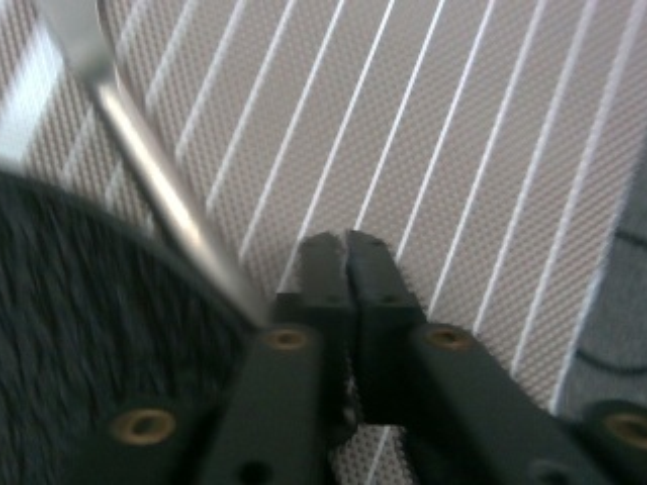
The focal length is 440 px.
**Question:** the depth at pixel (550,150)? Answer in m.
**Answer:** 0.118 meters.

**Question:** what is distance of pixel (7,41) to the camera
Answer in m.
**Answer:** 0.110 meters.

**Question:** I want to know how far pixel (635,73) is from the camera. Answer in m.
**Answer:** 0.121 meters.

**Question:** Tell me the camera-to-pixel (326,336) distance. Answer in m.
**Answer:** 0.076 meters.

